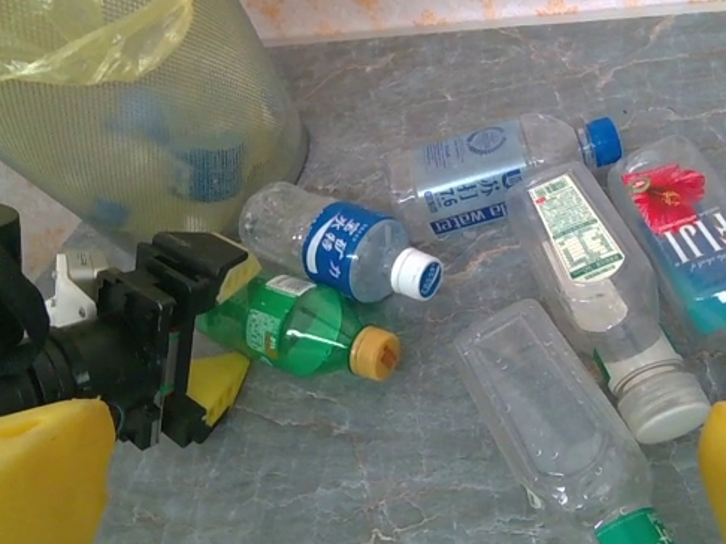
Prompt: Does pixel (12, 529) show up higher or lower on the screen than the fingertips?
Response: Lower

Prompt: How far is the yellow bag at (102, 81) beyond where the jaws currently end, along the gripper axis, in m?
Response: 0.286 meters

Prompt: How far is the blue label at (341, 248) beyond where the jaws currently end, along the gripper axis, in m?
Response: 0.263 meters

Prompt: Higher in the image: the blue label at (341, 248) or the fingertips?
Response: The blue label at (341, 248)

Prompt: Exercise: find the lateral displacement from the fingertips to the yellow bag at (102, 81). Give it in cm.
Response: Left: 18.7 centimeters

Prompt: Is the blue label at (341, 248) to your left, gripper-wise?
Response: Yes

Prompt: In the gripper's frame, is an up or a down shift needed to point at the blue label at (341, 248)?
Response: Down

